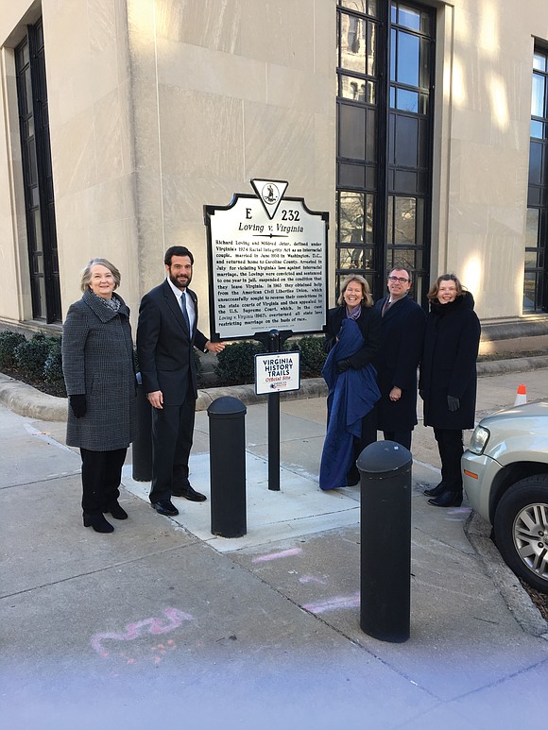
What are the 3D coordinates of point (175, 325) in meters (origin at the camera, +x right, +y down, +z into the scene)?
(-0.73, -0.29, 4.45)

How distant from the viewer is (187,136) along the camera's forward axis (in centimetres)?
869

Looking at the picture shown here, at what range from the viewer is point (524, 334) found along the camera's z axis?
13.6 m

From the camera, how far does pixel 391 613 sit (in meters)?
2.96

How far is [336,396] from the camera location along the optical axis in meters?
5.00

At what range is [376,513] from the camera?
9.64 feet

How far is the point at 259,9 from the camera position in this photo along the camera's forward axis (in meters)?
9.13

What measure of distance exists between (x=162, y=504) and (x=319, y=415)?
3.67m

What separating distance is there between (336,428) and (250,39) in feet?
22.6

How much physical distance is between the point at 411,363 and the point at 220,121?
5753 mm

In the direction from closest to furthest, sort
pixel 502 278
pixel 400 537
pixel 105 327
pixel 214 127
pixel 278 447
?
pixel 400 537
pixel 105 327
pixel 278 447
pixel 214 127
pixel 502 278

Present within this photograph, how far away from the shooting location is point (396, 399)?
498cm

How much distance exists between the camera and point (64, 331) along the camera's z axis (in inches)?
161

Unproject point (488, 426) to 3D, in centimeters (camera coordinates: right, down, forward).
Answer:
(144, 41, 406)

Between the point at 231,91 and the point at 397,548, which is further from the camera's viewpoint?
the point at 231,91

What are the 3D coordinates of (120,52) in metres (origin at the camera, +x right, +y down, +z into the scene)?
(-2.15, -4.37, 8.42)

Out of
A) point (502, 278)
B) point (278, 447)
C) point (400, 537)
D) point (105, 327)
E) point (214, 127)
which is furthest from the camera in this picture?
point (502, 278)

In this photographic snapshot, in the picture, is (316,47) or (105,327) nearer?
(105,327)

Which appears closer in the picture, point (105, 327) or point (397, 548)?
point (397, 548)

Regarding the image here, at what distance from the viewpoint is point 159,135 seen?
333 inches

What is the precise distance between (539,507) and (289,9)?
28.8 feet

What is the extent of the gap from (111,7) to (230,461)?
7.53 meters

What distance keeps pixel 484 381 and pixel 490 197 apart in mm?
4547
